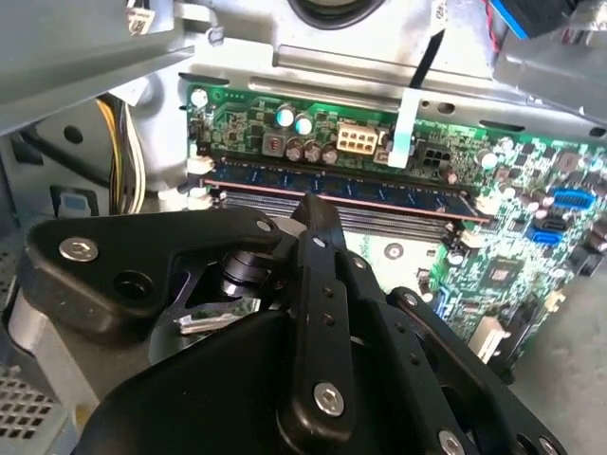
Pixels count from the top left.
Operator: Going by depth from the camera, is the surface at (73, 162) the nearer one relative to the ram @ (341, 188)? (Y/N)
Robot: N.
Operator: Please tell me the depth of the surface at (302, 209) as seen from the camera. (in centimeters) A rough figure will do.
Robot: 15
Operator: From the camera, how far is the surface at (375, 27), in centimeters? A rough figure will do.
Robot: 18
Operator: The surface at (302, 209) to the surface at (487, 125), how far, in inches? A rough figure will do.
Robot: 5
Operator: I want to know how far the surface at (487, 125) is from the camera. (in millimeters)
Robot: 199
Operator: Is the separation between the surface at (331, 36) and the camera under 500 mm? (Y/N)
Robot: Y.
